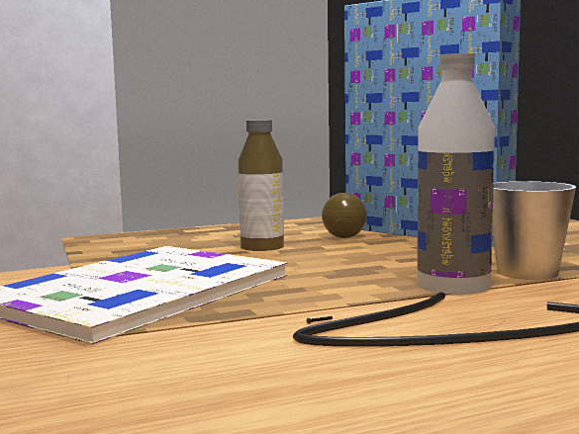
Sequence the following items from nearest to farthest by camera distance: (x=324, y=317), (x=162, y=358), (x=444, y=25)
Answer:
(x=162, y=358) < (x=324, y=317) < (x=444, y=25)

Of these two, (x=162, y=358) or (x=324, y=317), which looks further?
(x=324, y=317)

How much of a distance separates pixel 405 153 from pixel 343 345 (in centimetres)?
43.9

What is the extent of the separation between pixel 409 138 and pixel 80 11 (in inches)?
73.68

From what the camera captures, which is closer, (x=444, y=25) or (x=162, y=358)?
(x=162, y=358)

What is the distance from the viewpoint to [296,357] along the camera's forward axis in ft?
1.62

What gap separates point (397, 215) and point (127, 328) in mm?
460

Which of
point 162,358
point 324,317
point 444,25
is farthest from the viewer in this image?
point 444,25

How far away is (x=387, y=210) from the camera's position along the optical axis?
36.61 inches

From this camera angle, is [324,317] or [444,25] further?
[444,25]

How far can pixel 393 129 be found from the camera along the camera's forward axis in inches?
35.75

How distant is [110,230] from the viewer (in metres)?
2.59

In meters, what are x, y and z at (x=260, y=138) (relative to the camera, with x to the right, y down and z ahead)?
(-0.033, -0.090, 0.832)

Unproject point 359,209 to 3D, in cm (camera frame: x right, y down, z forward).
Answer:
(8.6, -1.0, 88.7)

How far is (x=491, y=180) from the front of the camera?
0.64m

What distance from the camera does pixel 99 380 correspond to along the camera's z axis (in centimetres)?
45.9

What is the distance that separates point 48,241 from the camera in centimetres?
251.1

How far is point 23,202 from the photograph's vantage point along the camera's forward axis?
8.070ft

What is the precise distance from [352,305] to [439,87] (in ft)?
0.68

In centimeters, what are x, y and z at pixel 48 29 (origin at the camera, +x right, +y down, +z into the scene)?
(-80.7, -62.9, 241.5)

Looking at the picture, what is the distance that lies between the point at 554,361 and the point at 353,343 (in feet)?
0.43

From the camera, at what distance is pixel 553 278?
0.69 meters

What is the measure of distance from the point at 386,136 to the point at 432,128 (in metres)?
0.29
